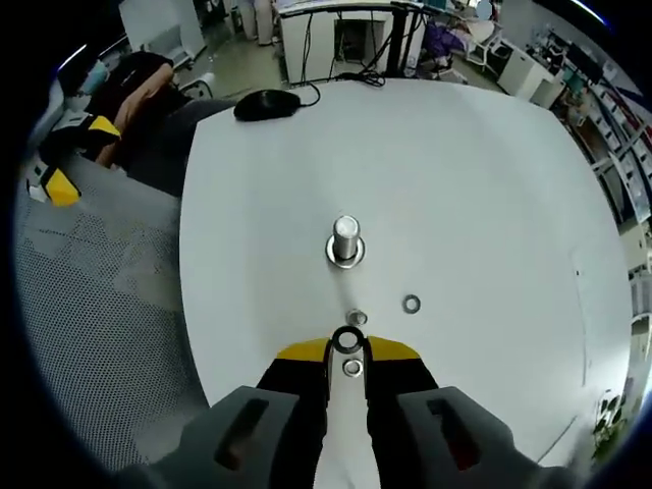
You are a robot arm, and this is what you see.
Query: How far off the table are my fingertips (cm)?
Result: 6.8 centimeters
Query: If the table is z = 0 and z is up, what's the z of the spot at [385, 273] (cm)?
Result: 0.0 centimeters
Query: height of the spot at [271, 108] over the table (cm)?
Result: 1.9 centimeters
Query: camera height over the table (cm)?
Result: 20.6 centimeters
